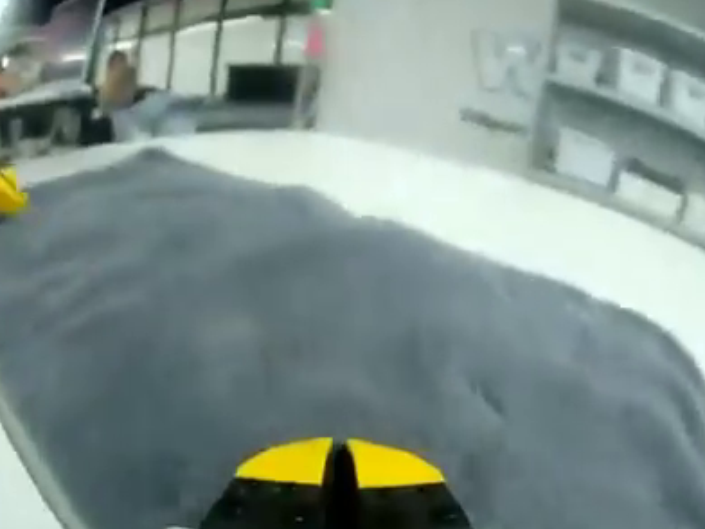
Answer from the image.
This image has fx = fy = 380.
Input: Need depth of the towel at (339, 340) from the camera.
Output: Estimated at 18.9 cm.
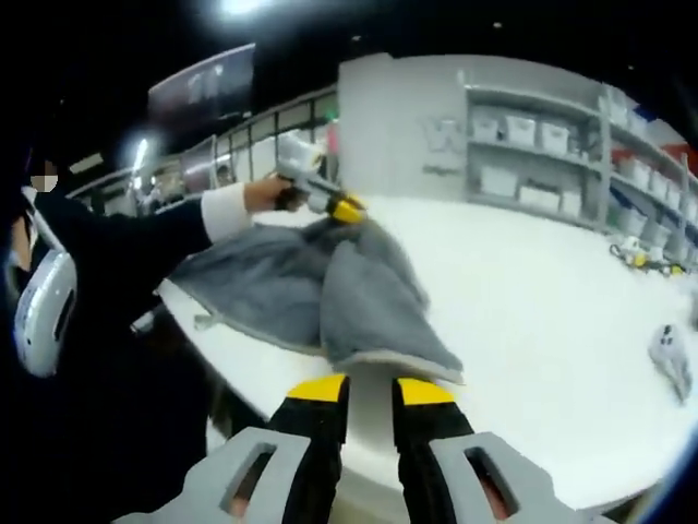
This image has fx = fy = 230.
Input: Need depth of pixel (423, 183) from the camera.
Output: Estimated at 267.3 cm.
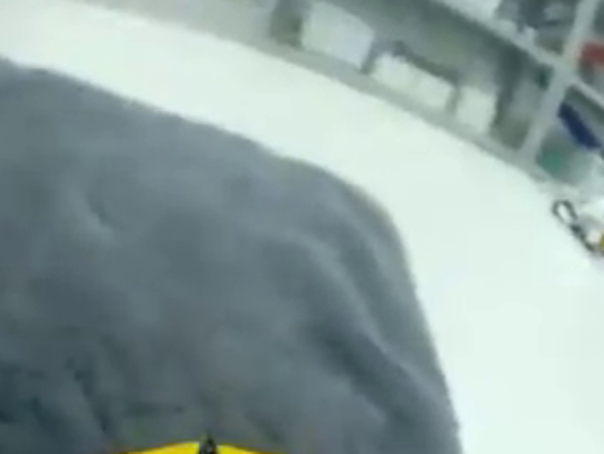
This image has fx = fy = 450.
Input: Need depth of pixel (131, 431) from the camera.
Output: Estimated at 11.1 cm.
